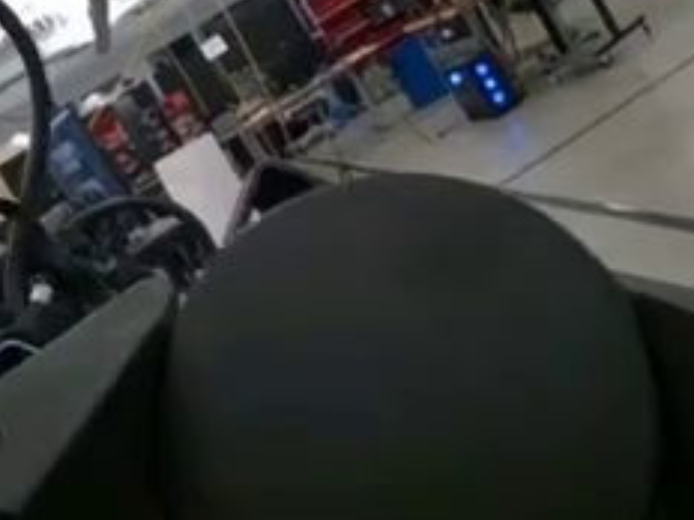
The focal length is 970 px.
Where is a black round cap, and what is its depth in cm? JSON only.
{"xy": [411, 446], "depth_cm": 8.3}
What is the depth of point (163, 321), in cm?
9.2
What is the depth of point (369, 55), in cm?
585.2
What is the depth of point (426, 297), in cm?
8.6
